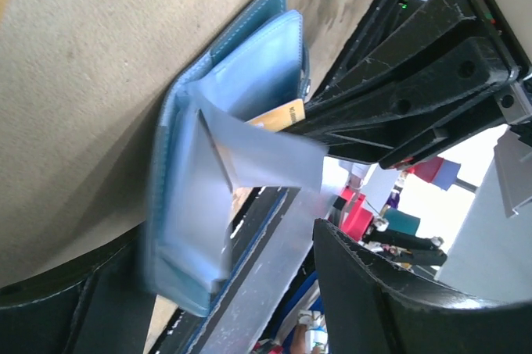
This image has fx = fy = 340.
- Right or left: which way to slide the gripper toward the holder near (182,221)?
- Left
